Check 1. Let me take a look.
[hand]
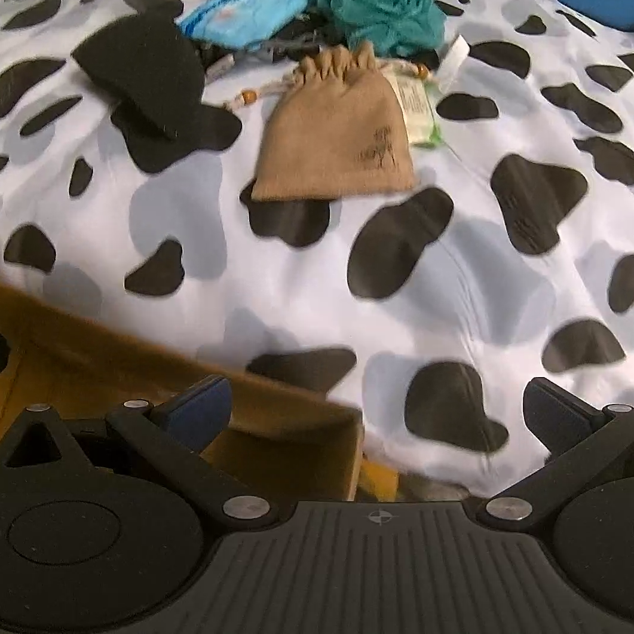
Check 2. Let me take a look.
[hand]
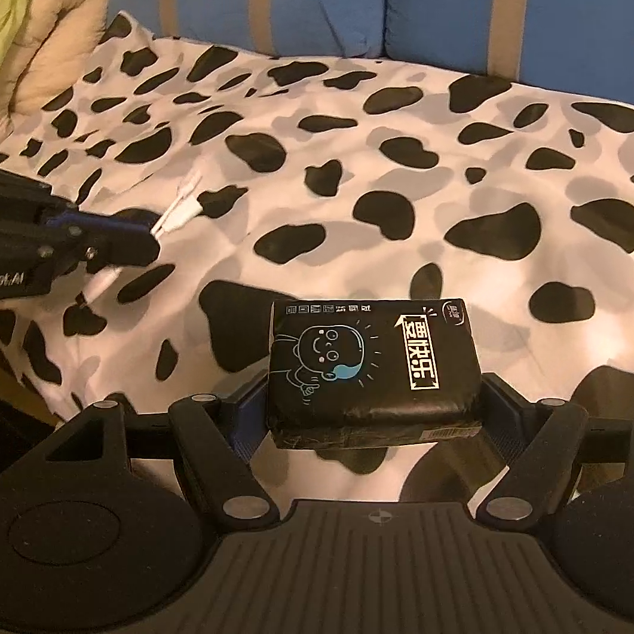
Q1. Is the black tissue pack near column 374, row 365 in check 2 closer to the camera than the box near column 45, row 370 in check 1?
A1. yes

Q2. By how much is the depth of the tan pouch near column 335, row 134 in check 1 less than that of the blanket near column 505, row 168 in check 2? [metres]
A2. 0.157 metres

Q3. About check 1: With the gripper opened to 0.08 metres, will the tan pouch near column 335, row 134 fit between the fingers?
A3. no

